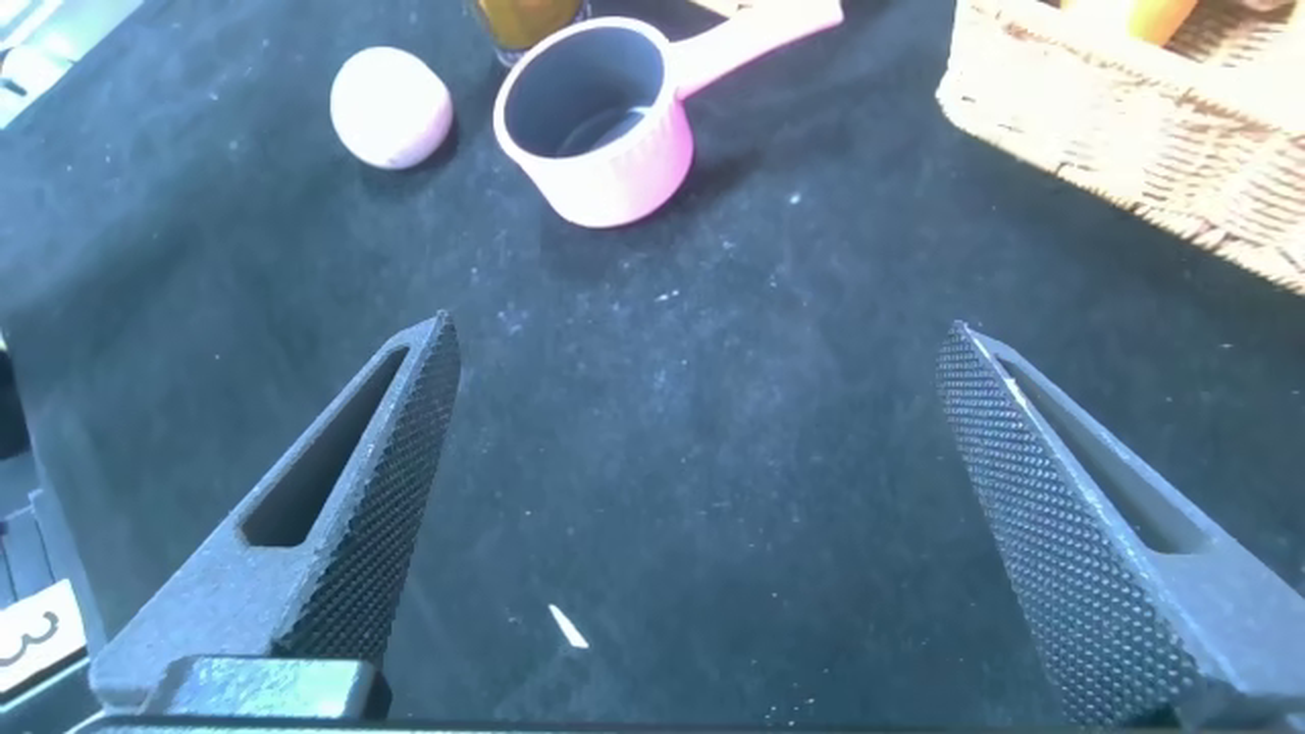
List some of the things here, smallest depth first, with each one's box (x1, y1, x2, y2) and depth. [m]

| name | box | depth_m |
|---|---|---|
| wicker basket | [938, 0, 1305, 294] | 0.215 |
| pink saucepan | [493, 0, 842, 228] | 0.368 |
| white egg | [330, 47, 453, 169] | 0.370 |

